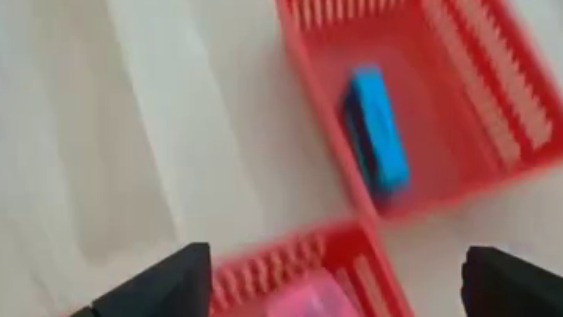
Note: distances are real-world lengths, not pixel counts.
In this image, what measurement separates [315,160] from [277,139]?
0.023 metres

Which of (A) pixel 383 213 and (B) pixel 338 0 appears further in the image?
(B) pixel 338 0

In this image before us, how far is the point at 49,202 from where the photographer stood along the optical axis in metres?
0.258

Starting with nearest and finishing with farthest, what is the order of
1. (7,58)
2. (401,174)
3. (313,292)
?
(313,292) < (401,174) < (7,58)

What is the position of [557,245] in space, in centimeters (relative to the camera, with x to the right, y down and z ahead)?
(14.8, 4.7, 26.6)

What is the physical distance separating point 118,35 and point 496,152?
0.735 ft

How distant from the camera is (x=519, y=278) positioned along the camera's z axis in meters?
0.083

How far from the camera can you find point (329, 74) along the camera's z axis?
291 millimetres

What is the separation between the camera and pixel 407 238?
0.263m

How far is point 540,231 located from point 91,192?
238mm

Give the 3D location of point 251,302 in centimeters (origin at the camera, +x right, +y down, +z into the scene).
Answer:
(-1.5, 6.9, 24.1)

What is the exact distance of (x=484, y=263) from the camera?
3.69 inches

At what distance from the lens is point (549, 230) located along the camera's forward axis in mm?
269

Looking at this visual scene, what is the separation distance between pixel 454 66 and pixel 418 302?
0.139m

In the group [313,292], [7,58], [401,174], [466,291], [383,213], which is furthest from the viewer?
[7,58]

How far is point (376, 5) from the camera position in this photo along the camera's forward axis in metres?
0.305

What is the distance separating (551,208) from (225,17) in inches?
8.42

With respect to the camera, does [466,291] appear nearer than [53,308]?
Yes

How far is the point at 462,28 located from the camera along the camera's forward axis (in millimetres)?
285

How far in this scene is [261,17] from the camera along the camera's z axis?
1.002 ft

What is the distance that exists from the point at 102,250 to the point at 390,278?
0.465ft

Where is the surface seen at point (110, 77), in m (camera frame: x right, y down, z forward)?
(-0.096, -0.045, 0.285)

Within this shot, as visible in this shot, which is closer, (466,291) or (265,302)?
(466,291)
